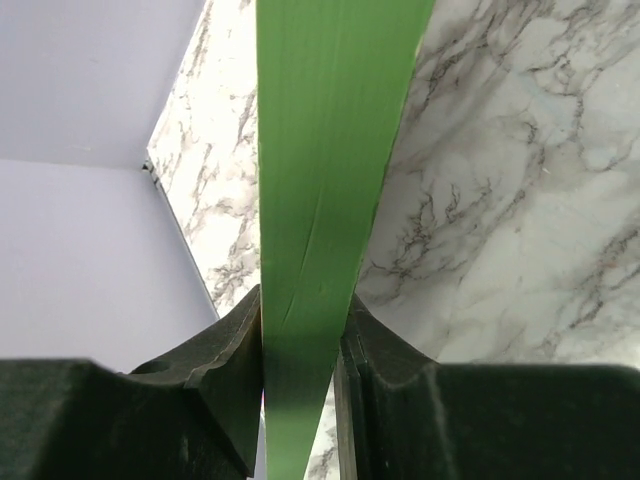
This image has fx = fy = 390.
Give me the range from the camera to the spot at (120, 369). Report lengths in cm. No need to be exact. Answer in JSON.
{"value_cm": 55}
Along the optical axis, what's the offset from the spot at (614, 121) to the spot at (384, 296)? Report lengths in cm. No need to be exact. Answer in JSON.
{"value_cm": 14}
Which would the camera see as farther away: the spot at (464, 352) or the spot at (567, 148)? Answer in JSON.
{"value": "spot at (464, 352)"}
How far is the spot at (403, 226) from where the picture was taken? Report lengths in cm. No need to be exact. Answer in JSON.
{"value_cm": 40}
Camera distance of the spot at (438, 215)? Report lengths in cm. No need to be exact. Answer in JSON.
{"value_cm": 37}
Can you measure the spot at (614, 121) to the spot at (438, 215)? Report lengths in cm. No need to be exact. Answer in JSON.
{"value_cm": 15}
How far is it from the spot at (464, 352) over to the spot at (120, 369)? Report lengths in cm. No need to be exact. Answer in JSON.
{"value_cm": 47}
